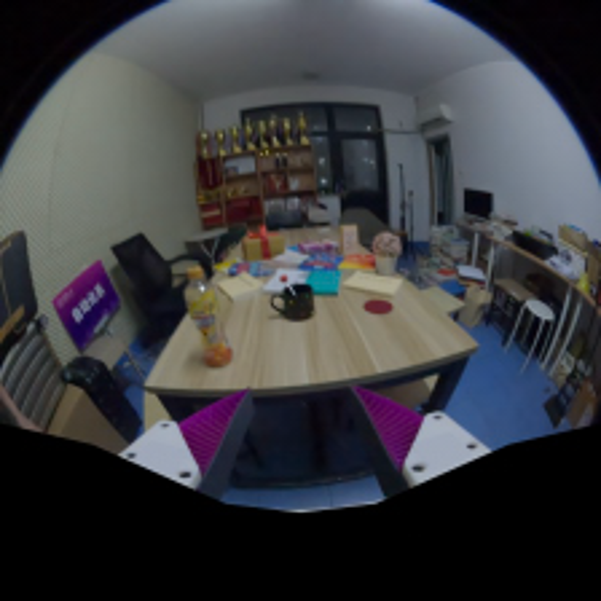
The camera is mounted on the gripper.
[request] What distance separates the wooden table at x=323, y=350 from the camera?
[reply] 52.3 cm
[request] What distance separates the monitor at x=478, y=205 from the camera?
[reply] 206.2 cm
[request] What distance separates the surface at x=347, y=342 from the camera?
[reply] 54.2 cm
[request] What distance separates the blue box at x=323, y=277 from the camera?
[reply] 88.1 cm
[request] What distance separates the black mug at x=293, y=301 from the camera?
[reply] 63.2 cm
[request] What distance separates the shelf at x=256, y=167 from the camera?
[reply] 305.1 cm
